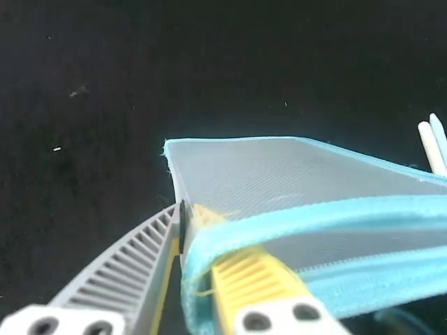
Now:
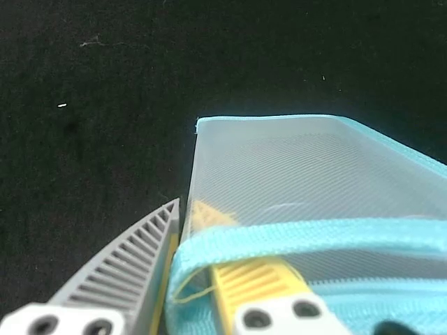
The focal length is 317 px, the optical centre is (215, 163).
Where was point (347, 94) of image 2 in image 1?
[306, 116]
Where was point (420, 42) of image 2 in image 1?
[365, 65]
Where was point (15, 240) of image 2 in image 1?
[21, 273]
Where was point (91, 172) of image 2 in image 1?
[86, 205]
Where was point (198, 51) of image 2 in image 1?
[173, 91]
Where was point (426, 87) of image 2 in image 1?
[375, 103]
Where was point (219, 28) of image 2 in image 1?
[190, 69]
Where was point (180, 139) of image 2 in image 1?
[163, 168]
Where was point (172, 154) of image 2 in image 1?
[157, 182]
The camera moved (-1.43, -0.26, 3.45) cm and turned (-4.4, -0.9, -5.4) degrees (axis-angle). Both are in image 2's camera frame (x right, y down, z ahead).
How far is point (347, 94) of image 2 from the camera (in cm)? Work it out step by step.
Same point in image 1: (306, 116)
Lens distortion: small
With the camera's turn undone = (306, 116) rotated by (4.4, 0.9, 5.4) degrees = (318, 100)
Shift in x = 318 - 347 = -29 px
Pixels from centre = 318 - 215 = 103 px
Depth = (focal length * move right - pixels from centre * move ahead) / shift = (317 * (-1.43) - 103 * 3.45) / (-29) = (-453.31 - 355.35) / (-29) = -808.66 / (-29) = 27.9 cm
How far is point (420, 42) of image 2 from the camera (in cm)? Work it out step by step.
Same point in image 1: (365, 65)
Lens distortion: small
With the camera's turn undone = (365, 65) rotated by (4.4, 0.9, 5.4) degrees = (385, 52)
Shift in x = 385 - 420 = -35 px
Pixels from centre = 385 - 215 = 170 px
Depth = (focal length * move right - pixels from centre * move ahead) / shift = (317 * (-1.43) - 170 * 3.45) / (-35) = (-453.31 - 586.5) / (-35) = -1039.81 / (-35) = 29.7 cm
